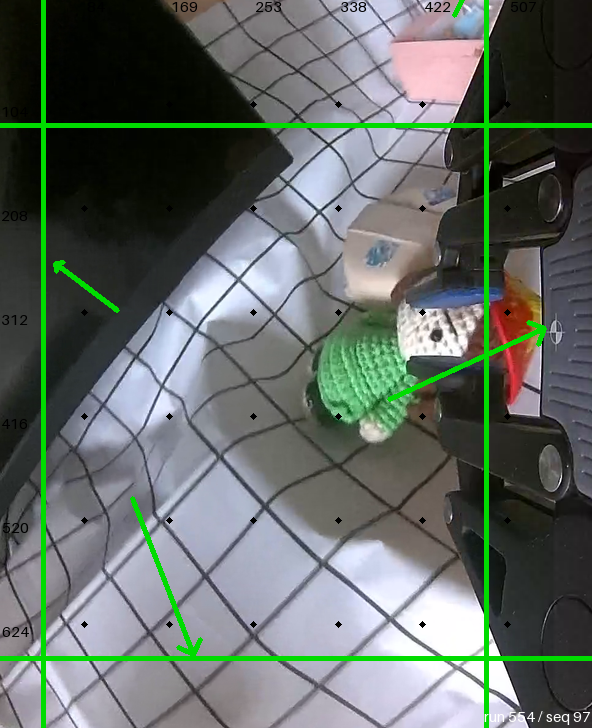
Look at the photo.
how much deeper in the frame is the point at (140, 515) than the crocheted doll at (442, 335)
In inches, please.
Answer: 1.5 inches
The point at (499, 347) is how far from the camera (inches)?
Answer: 6.7 inches
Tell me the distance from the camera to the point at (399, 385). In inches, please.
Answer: 8.0 inches
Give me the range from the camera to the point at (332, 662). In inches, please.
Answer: 6.0 inches
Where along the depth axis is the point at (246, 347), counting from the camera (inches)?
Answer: 11.4 inches
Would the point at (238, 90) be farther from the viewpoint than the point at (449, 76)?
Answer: no
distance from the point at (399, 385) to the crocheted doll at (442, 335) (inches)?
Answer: 1.3 inches
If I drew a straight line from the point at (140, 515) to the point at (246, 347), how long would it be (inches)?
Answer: 4.9 inches
